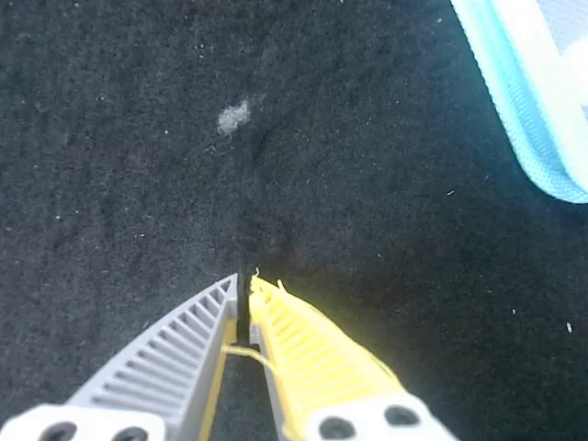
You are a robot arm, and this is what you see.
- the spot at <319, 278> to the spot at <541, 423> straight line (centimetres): 8.5
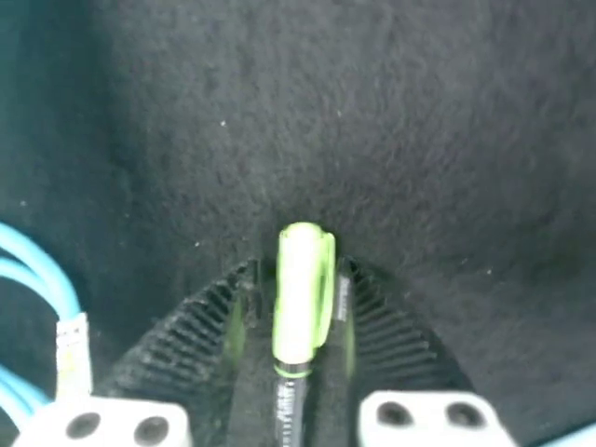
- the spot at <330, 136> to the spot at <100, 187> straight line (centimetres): 6.7
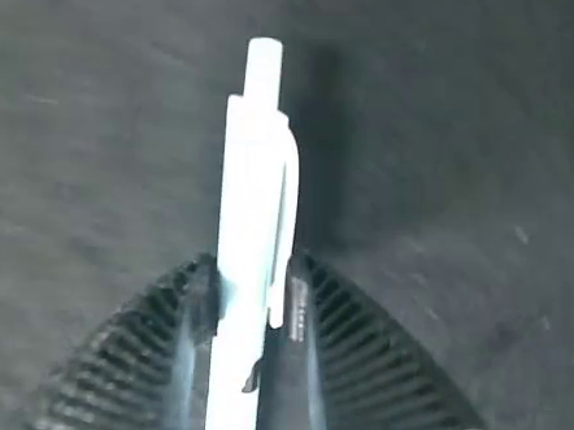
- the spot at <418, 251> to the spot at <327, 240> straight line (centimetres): 2.0
